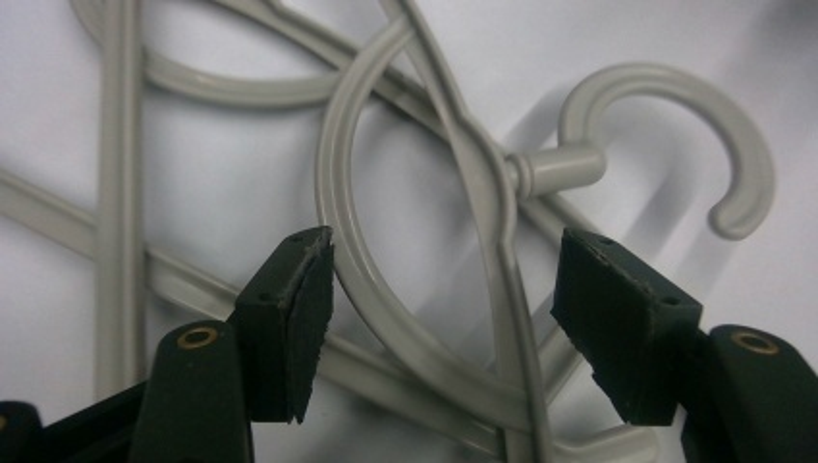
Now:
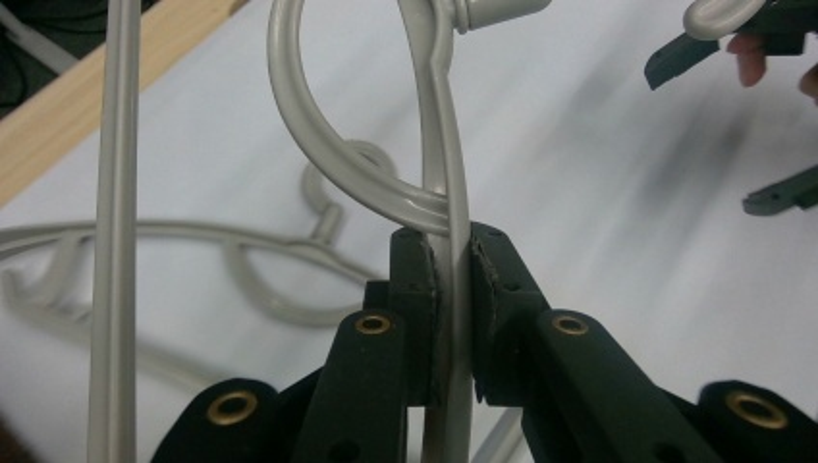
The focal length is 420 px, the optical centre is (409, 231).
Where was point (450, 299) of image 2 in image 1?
moved
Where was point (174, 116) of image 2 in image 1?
out of view
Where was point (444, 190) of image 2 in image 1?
moved
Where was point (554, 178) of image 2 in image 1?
out of view
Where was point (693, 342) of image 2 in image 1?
out of view
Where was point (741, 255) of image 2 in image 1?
out of view
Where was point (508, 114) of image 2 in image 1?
out of view
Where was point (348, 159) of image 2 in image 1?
moved
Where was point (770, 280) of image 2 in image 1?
out of view
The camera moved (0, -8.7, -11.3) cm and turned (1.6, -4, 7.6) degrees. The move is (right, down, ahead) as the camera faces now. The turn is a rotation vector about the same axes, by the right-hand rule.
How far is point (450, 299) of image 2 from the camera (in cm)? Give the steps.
Same point in image 1: it moved, so can't triangulate
Depth by eye ≈ 9.3 cm
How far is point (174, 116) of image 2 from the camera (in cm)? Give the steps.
Same point in image 1: out of view, so can't triangulate
Depth by eye ≈ 33.0 cm
